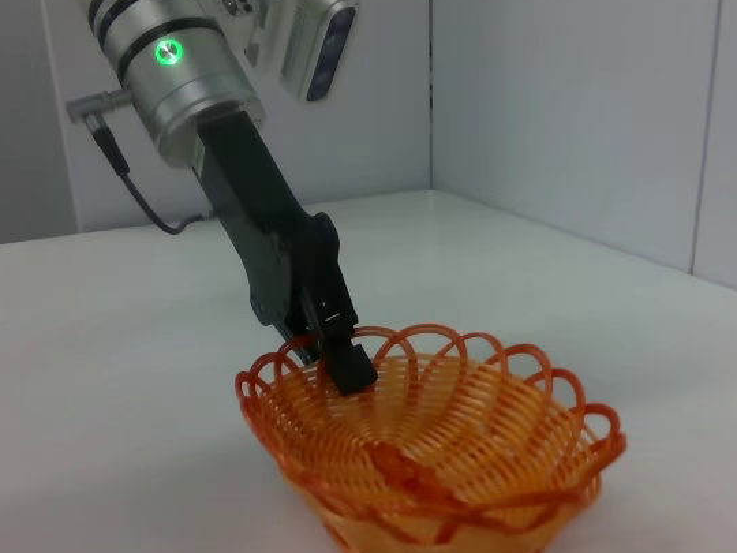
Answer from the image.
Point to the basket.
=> [438, 485]
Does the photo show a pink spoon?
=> No
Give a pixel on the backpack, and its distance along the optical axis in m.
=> I can't find the backpack in this picture.
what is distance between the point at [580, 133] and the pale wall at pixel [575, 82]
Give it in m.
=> 0.043 m
